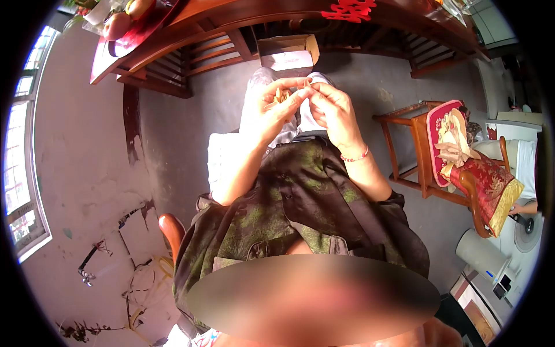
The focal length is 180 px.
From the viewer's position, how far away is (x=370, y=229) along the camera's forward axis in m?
0.22

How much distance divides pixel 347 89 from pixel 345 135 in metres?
0.87

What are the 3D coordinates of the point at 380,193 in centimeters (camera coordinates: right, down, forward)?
(20.6, 4.4, 31.3)

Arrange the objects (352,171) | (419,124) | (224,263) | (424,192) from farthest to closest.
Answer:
1. (424,192)
2. (419,124)
3. (352,171)
4. (224,263)

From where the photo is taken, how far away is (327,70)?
0.91m

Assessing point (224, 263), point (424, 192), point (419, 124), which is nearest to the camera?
point (224, 263)

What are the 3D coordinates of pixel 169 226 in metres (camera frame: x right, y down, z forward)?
(-0.278, 0.142, 0.377)

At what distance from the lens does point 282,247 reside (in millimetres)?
204

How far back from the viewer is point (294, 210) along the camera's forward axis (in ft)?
0.90

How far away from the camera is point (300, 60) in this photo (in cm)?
73.1

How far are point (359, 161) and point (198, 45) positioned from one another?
1.22m

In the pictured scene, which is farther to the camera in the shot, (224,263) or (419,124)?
(419,124)

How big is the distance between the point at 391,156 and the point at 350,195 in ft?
2.66

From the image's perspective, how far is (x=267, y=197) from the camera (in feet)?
1.04

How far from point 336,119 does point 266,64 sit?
2.156 feet

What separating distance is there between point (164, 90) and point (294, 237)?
1.12 m

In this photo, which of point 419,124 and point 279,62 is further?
point 279,62

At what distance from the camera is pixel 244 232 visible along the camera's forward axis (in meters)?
0.25

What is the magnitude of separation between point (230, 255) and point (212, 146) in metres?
0.49

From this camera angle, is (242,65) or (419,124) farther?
(242,65)

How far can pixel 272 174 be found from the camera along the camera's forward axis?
1.274 feet

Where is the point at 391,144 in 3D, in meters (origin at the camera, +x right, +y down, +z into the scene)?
(0.657, -0.153, 0.876)

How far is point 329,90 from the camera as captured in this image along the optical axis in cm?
25.8
